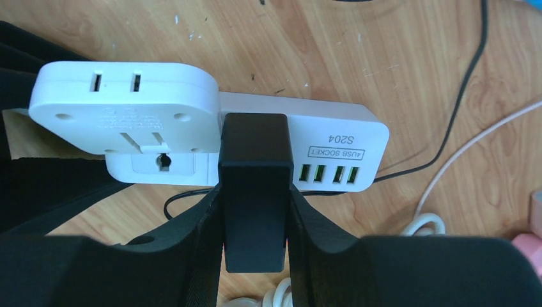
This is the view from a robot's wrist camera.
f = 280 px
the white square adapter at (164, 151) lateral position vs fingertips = 46 millimeters to the left
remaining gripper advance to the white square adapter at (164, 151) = 7 millimeters
